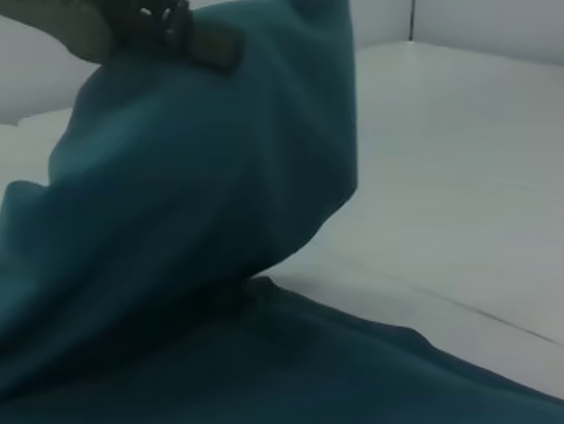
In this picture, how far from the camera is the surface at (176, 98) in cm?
45.1

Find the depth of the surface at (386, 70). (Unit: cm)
120.8

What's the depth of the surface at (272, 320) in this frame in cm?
57.0

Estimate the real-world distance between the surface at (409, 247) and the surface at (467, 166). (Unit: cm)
19.9

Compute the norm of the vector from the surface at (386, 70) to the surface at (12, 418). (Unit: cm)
82.1

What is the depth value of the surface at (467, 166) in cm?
86.3

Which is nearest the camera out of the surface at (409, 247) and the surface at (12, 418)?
surface at (12, 418)

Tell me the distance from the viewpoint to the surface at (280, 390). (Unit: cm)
50.5

